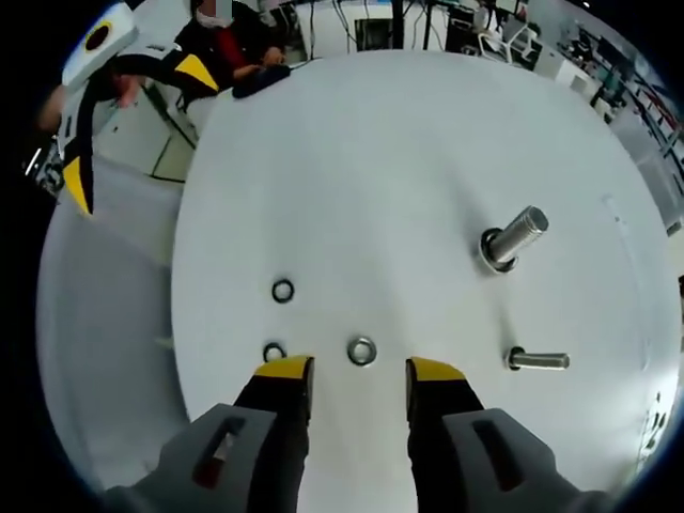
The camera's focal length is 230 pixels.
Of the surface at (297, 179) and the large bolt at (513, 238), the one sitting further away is the surface at (297, 179).
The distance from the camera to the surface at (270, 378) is 8.2 cm.
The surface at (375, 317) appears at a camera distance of 14.7 cm.
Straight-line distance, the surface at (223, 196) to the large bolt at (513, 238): 24.8 cm.
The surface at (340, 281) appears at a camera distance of 15.7 cm.
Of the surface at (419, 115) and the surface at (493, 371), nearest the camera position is the surface at (493, 371).
